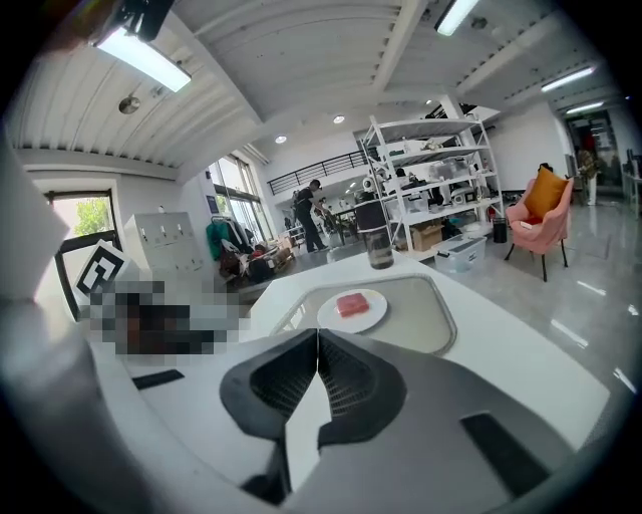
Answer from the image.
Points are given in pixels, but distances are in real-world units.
distance from the spot at (399, 140) to the spot at (435, 241) is roughly 167 centimetres
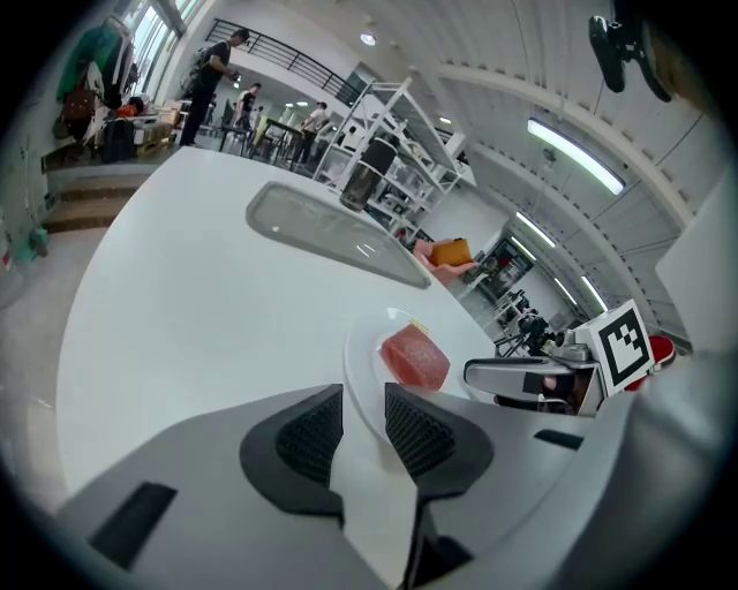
distance from the spot at (336, 458) to the spot at (258, 293) is roughly 13 centimetres
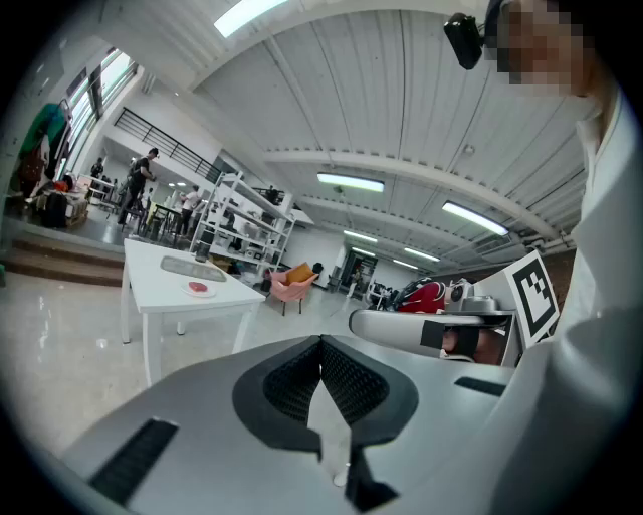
distance from the spot at (315, 180) to the spot at (211, 194) is roughly 232 centimetres
